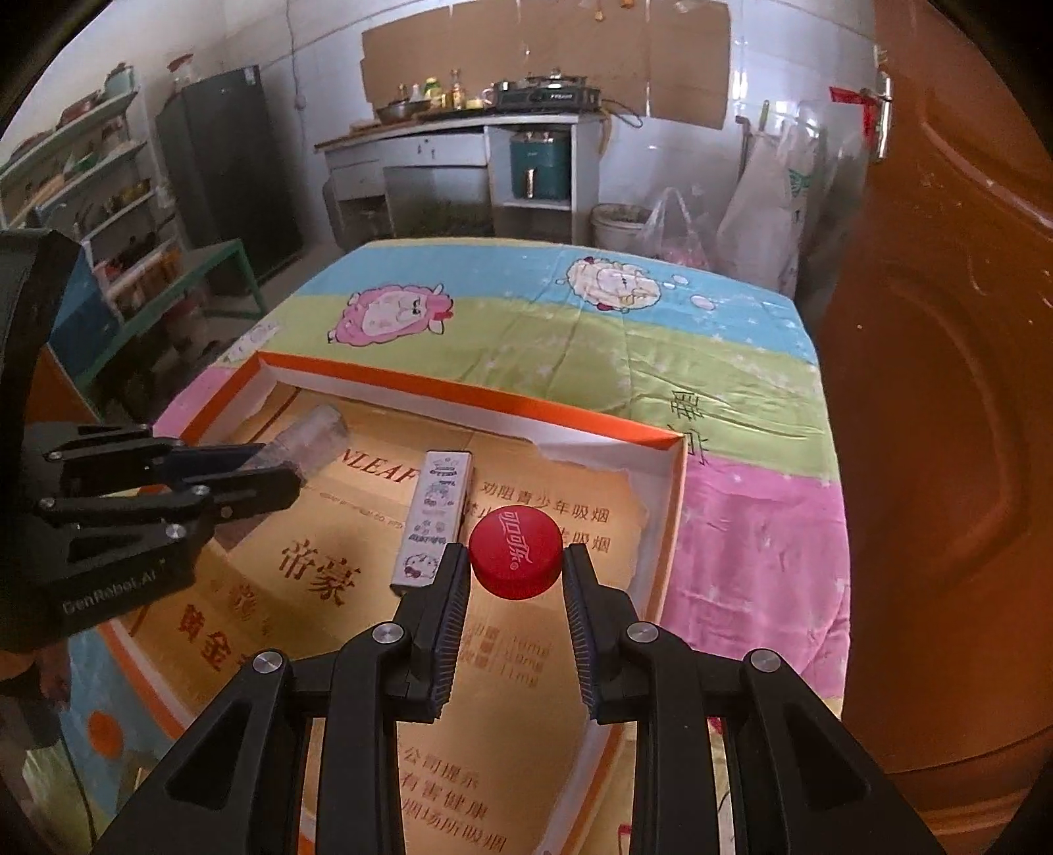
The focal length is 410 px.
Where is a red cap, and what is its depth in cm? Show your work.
Pixel: (517, 544)
Endpoints: (515, 505), (515, 599)
Size in pixels = 599 - 505 = 94 px
True size ~ 3.0 cm
Distance from the camera = focal length * true size / size in pixels = 410 * 3.0 / 94 = 13.1 cm
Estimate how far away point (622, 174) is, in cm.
143.3
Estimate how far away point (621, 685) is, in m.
0.065
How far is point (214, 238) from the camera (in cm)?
161.5
